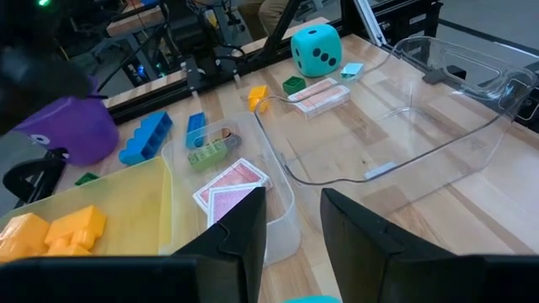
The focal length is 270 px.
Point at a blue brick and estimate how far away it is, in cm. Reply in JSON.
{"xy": [145, 143], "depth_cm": 50.2}
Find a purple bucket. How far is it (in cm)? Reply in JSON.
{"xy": [72, 125], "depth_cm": 47.9}
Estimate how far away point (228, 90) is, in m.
0.63
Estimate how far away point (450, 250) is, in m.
0.26
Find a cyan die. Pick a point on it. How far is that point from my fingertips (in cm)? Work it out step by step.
Where the fingertips would meet: at (296, 201), depth ≈ 11.0 cm
Cyan die: at (317, 47), depth ≈ 52.4 cm
Ahead = object depth - fingertip depth = 52.4 - 11.0 = 41.4 cm
Right of the fingertips ≈ 7.8 cm
Down from the fingertips ≈ -22.5 cm
Distance = √(ahead² + right² + down²) = √(41.4² + 7.8² + (-22.5)²) = 47.8 cm
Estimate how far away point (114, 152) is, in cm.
56.0
